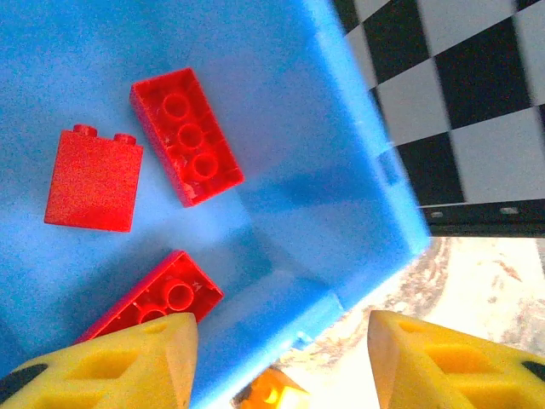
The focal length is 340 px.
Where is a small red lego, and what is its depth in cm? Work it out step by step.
Location: (171, 106)
Opposite edges: (157, 77), (214, 195)
Span in the image = sqrt((214 - 157)**2 + (195 - 77)**2) = 131 px
True span ~ 6.3 cm
Distance = focal length * true span / span in the image = 340 * 6.3 / 131 = 16.4 cm
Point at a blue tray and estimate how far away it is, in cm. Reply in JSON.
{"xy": [295, 243], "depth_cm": 17.2}
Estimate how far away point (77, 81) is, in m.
0.165
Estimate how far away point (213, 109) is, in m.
0.173
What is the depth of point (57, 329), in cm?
15.4
